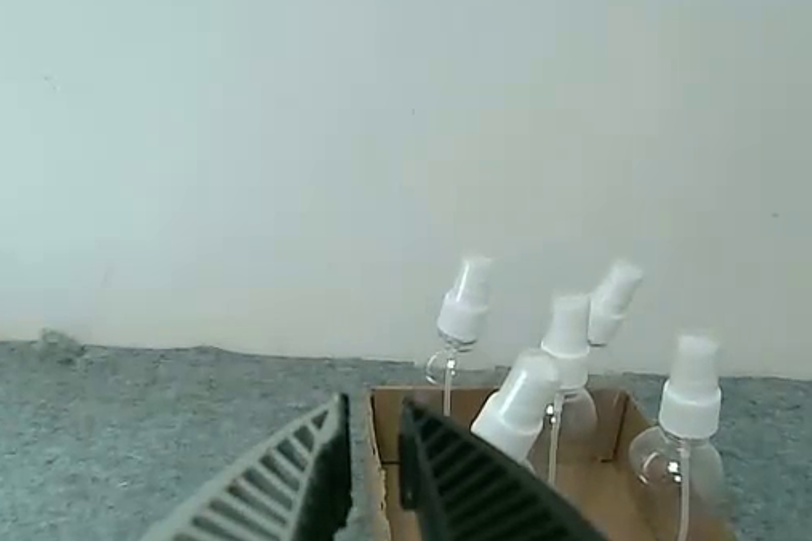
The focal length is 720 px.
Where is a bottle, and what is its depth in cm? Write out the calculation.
Location: (465, 304)
Opposite edges: (438, 328), (476, 339)
Span in pixels = sqrt((476 - 438)^2 + (339 - 328)^2) = 40 px
Physical span ≈ 2.1 cm
Depth = focal length * physical span / span in pixels = 720 * 2.1 / 40 = 37.8 cm
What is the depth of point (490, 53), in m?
0.49
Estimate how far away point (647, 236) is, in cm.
55.3
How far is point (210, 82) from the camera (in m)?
0.49
